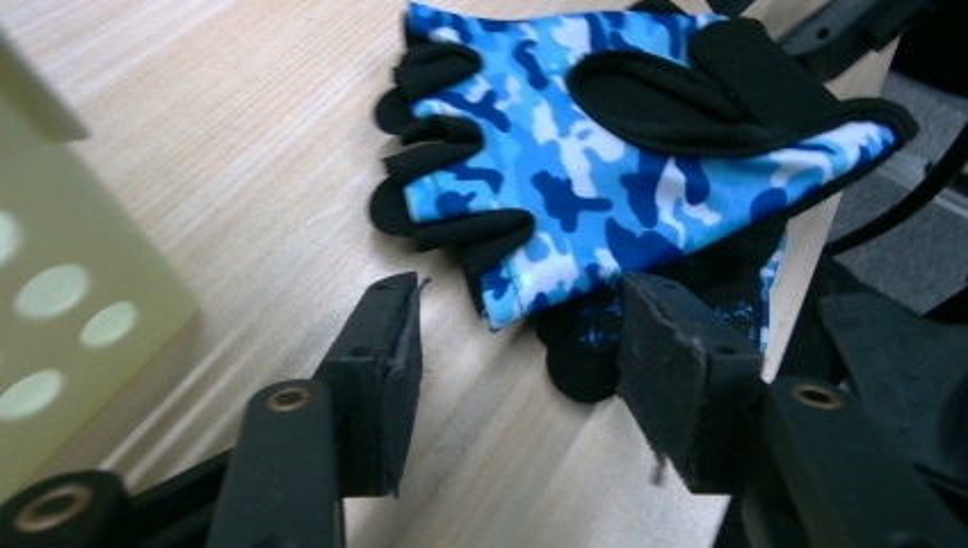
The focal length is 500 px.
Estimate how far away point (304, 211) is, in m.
0.126
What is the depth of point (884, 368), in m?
0.220
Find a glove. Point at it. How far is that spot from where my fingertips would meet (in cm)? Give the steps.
Where the fingertips would meet: at (526, 307), depth: about 11.4 cm
Glove: at (617, 133), depth: about 11.8 cm
Ahead = object depth - fingertip depth = 11.8 - 11.4 = 0.4 cm
Right of the fingertips: about 2.2 cm
Down from the fingertips: about -4.1 cm
Straight-line distance = sqrt(ahead^2 + right^2 + down^2) = sqrt(0.4^2 + 2.2^2 + (-4.1)^2) = 4.7 cm
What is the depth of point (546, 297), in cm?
10.7
